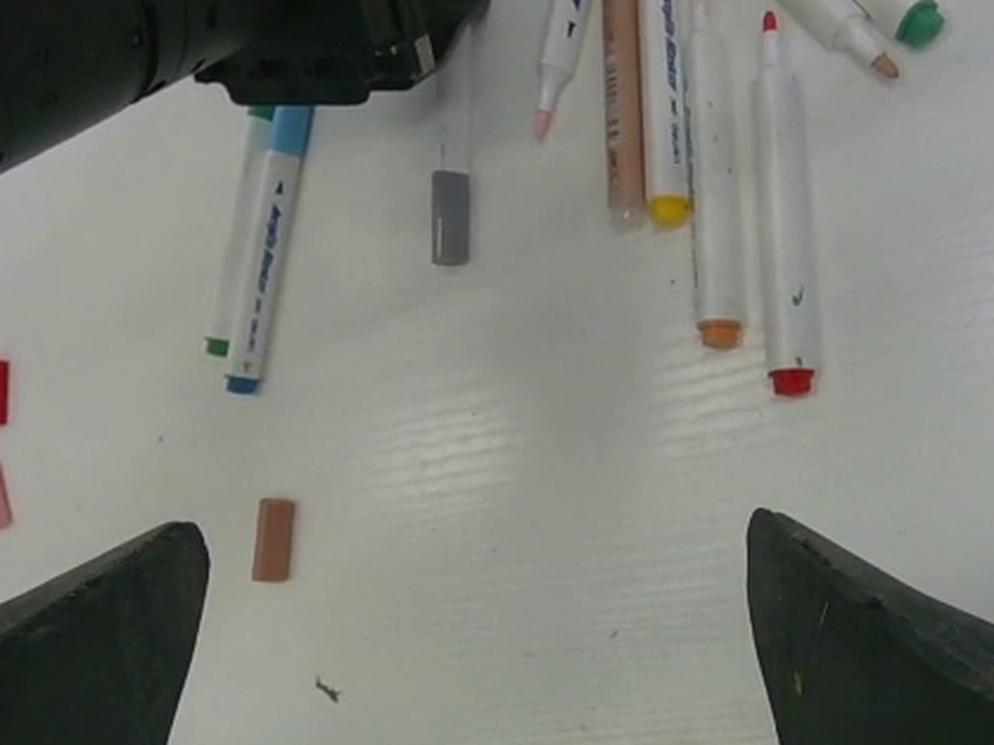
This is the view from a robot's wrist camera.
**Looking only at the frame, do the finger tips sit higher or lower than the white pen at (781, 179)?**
In the frame, the finger tips appear lower than the white pen at (781, 179).

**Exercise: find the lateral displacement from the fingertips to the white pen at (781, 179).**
0.085 meters right, more or less.

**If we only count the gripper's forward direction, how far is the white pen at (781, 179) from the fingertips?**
The white pen at (781, 179) is 0.143 meters ahead.

